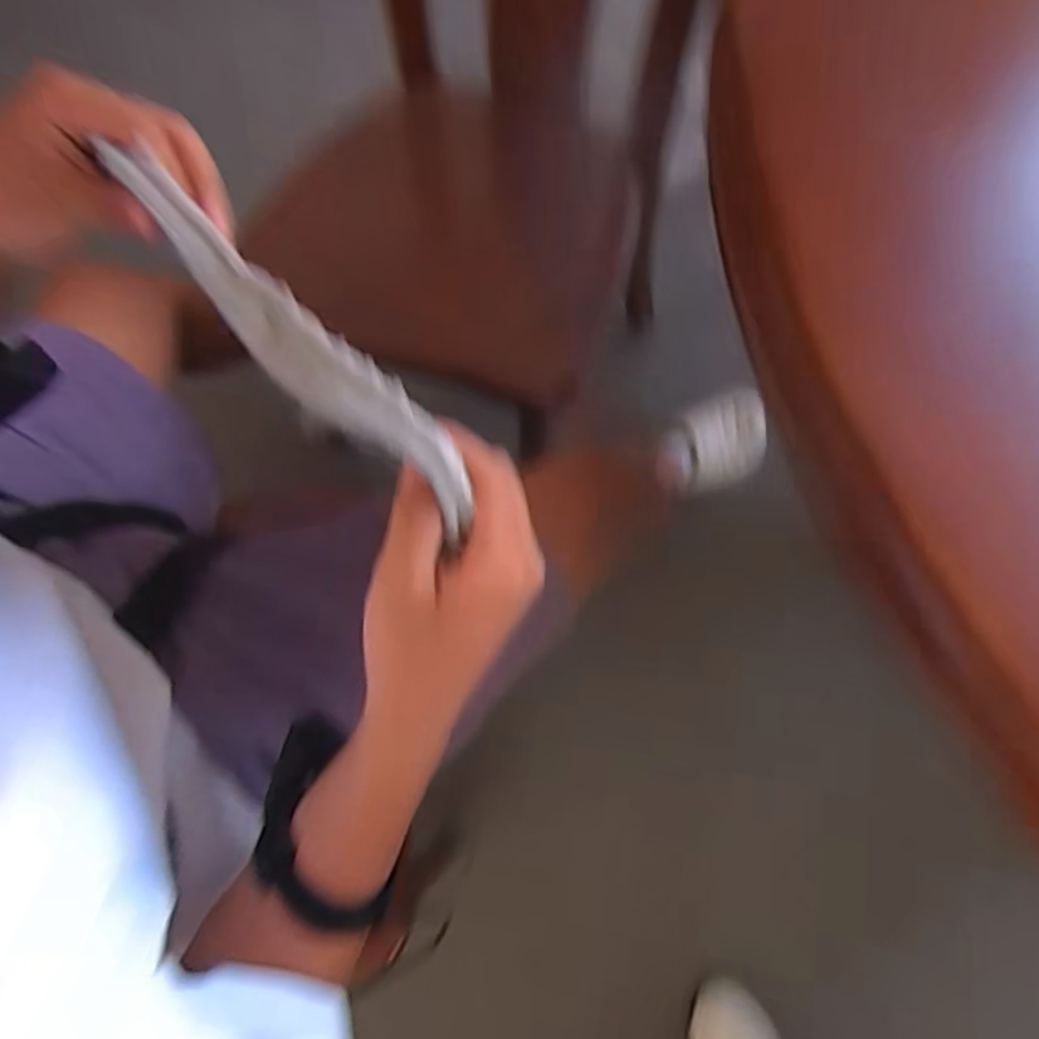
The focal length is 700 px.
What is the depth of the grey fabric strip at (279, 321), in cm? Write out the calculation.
Endpoints: (89, 144), (471, 511)
Physical span ≈ 23.8 cm
Span in the image = √((471 - 89)² + (511 - 144)²) = 530 px
Distance from the camera = focal length × physical span / span in the image = 700 × 23.8 / 530 = 31.4 cm
